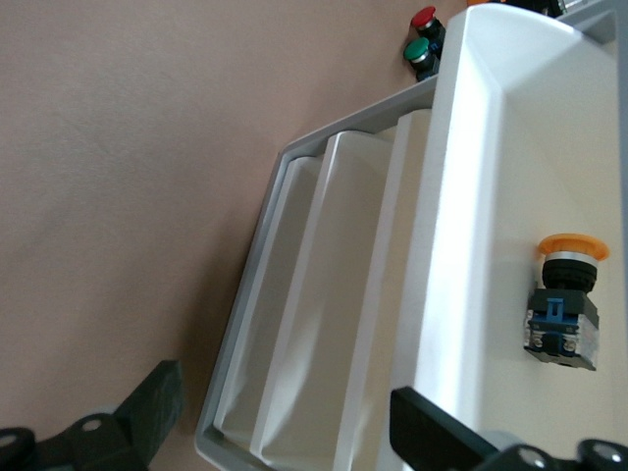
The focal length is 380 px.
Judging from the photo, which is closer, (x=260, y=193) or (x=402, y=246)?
(x=402, y=246)

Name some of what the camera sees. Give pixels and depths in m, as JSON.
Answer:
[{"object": "orange-capped button", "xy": [568, 299], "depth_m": 0.213}]

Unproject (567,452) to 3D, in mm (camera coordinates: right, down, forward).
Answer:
(61, 52, 91)

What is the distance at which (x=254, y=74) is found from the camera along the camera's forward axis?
38.0 cm

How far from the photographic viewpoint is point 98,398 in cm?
26.2

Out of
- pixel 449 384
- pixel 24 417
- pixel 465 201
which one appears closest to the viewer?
pixel 449 384

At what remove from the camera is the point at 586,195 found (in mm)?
284

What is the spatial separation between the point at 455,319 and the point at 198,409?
0.774 ft

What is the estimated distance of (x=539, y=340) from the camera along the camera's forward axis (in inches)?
8.41

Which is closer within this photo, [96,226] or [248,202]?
[96,226]

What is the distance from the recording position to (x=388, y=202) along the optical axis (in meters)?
0.257

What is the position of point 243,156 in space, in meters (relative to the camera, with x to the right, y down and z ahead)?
(-0.070, -0.079, 0.362)

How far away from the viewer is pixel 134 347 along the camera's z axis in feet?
0.922

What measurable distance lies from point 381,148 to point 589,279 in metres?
0.178

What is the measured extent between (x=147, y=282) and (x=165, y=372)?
172 millimetres

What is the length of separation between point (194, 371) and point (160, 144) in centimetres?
18.7

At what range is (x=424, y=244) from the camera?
0.526 feet

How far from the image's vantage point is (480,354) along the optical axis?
0.179 meters
